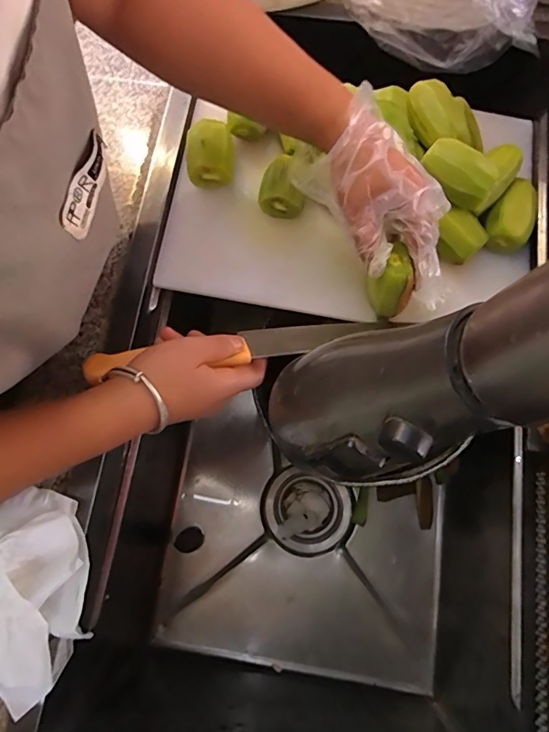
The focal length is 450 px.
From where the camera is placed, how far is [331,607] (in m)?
0.546

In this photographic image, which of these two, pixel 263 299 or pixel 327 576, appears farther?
pixel 327 576

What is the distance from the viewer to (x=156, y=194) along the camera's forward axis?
0.440 metres

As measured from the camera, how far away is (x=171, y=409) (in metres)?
0.315

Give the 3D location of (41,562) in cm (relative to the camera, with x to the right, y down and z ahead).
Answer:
(-17.5, 14.7, 33.7)

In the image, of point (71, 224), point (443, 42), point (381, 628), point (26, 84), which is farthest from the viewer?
point (381, 628)

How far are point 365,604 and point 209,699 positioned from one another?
204 millimetres

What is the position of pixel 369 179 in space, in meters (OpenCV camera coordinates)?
(0.071, -0.140, 0.336)

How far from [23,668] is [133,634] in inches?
9.42

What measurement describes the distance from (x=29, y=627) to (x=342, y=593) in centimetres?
36.2

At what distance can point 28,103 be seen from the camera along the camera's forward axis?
204mm

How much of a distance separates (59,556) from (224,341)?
8.03 inches

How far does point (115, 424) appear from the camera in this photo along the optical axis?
0.993 feet

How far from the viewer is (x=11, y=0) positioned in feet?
0.612

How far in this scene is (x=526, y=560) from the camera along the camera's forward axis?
1.244 feet

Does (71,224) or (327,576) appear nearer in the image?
(71,224)

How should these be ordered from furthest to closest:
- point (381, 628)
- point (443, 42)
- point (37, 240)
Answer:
point (381, 628) → point (443, 42) → point (37, 240)

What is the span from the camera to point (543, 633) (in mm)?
340

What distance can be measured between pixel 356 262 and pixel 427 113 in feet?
0.494

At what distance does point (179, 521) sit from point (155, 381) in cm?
32.9

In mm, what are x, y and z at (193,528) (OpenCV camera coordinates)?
(-101, 202, 559)

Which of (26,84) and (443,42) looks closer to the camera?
(26,84)

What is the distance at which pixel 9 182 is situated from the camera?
0.212 metres
